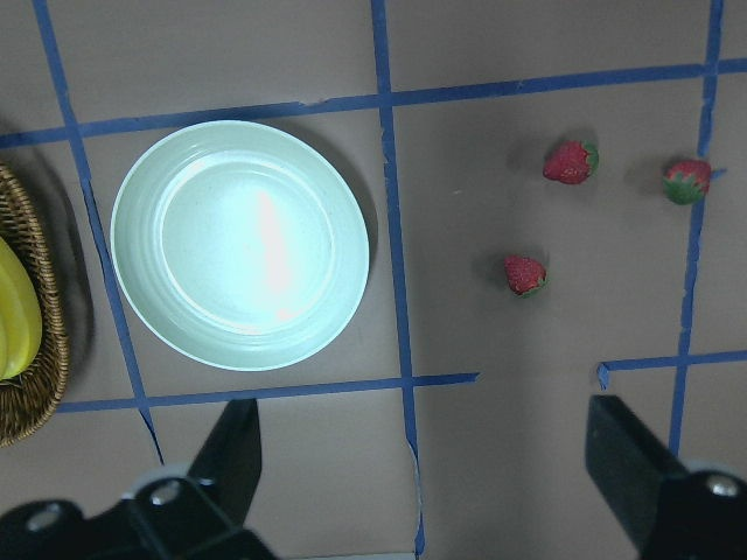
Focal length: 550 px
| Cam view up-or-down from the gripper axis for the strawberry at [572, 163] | up |
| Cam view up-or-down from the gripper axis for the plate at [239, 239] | up |
